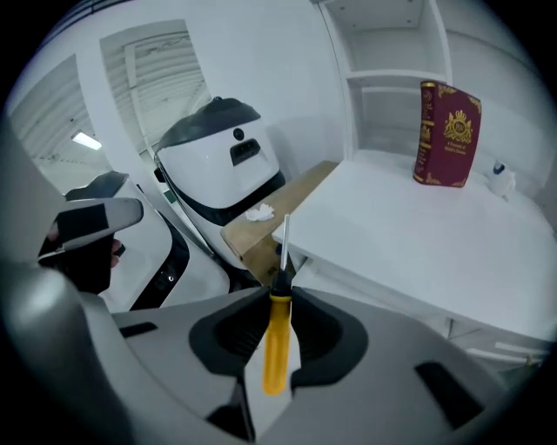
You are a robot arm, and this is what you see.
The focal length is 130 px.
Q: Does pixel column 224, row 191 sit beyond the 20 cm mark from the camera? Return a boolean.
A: True
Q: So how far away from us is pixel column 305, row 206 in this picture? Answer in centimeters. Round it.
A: About 26 cm
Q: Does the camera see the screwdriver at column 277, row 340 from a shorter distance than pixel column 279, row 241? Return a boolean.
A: True
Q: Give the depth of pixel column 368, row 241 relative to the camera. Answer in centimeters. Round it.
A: About 17 cm
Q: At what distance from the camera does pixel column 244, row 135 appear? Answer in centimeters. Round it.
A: About 49 cm
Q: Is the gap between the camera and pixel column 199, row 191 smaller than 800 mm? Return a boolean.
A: True
